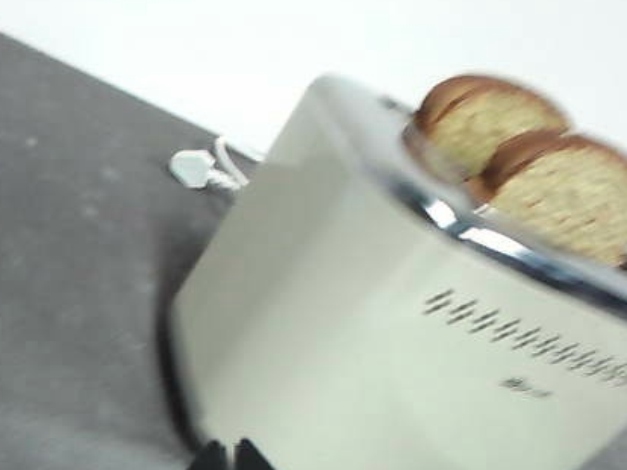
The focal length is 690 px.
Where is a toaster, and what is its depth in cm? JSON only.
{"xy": [423, 361], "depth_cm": 31.0}
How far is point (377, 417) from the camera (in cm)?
33.1
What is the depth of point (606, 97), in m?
0.86
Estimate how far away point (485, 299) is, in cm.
29.3
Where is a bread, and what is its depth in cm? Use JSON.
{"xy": [574, 190], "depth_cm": 33.2}
